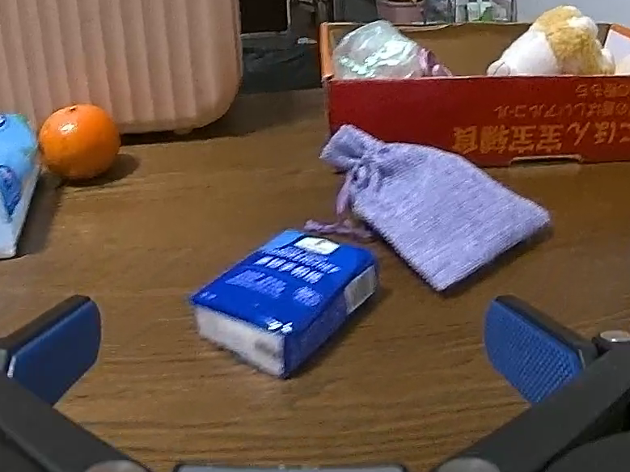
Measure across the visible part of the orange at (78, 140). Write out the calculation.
True span ≈ 5.7 cm
Edges: (70, 106), (89, 179)
Span in pixels = √((89 − 70)² + (179 − 106)²) = 75 px
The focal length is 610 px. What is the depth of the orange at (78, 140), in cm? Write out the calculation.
Distance = focal length × true span / span in pixels = 610 × 5.7 / 75 = 46.4 cm
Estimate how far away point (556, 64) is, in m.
0.502
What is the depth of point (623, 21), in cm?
134.3
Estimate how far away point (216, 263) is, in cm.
33.4
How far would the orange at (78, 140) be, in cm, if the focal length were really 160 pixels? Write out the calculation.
Distance = focal length × true span / span in pixels = 160 × 5.7 / 75 = 12.2 cm
